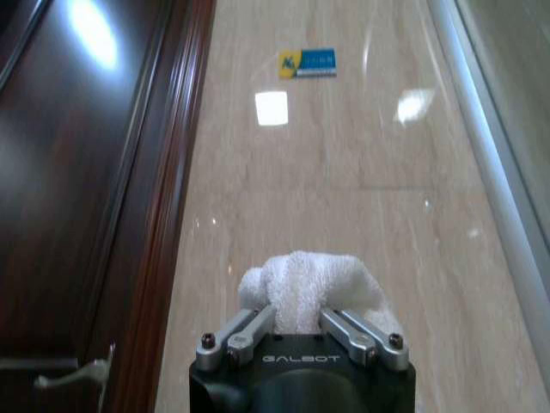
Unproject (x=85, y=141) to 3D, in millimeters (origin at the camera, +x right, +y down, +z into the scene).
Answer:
(-507, -132, 732)

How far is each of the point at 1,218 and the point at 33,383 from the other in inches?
13.47

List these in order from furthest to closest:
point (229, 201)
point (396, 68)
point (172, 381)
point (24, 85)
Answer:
point (24, 85) → point (396, 68) → point (229, 201) → point (172, 381)

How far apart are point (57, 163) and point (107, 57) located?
0.954ft

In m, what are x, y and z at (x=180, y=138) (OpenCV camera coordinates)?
(-0.193, -0.103, 0.552)

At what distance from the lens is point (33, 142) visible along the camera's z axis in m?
0.736

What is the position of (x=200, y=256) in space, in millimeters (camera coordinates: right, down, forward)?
(-129, 60, 465)

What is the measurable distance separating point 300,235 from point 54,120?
75.4 centimetres

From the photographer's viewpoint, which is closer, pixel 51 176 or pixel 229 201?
pixel 229 201

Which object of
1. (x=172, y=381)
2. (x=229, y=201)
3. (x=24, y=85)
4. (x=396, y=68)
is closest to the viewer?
(x=172, y=381)

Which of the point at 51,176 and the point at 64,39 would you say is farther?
the point at 64,39

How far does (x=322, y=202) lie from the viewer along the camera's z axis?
49.3 centimetres

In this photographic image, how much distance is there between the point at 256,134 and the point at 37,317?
0.514 metres

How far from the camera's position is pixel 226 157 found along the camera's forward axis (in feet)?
1.817

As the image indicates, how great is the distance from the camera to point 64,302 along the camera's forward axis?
1.824 feet

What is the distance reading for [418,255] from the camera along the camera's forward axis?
0.439 metres

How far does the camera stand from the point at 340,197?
0.495 m

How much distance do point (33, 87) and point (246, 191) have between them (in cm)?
77.3

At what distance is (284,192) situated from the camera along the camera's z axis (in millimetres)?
509

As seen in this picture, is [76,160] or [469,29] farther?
[76,160]

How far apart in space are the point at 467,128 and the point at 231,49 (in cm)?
53.7

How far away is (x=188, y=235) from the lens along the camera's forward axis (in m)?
0.484

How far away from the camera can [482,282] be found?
16.30 inches
